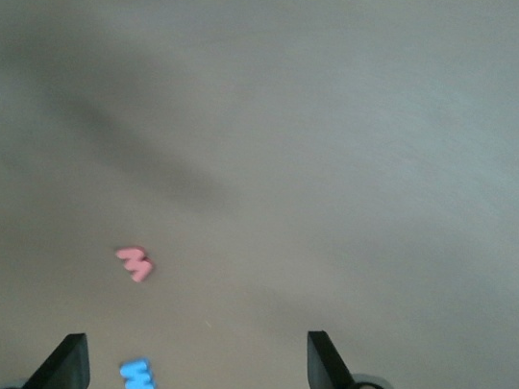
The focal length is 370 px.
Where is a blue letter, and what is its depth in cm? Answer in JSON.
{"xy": [137, 376], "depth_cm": 40.0}
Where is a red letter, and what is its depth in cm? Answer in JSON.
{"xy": [135, 263], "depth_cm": 36.1}
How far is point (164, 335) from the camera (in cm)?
38.9
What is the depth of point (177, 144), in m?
0.332
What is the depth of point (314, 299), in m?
0.361
